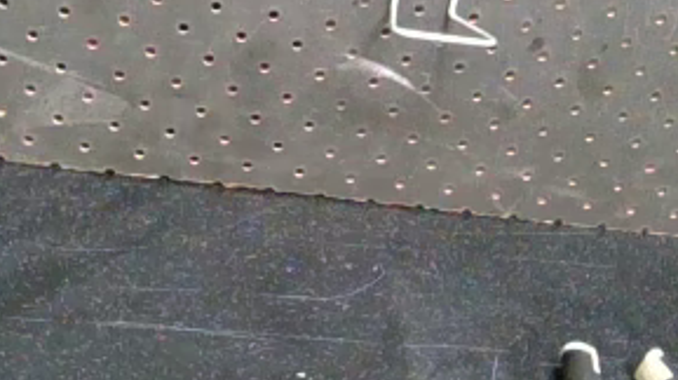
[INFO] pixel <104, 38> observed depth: 0.331 m.
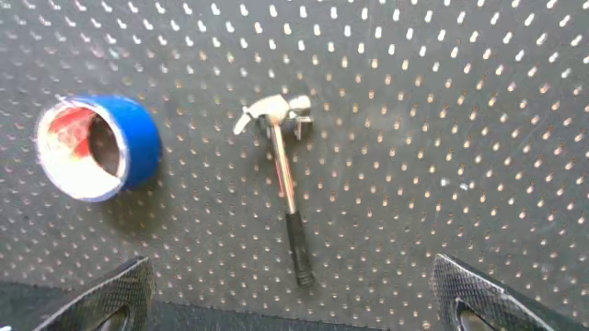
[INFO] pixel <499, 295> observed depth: 0.072 m.
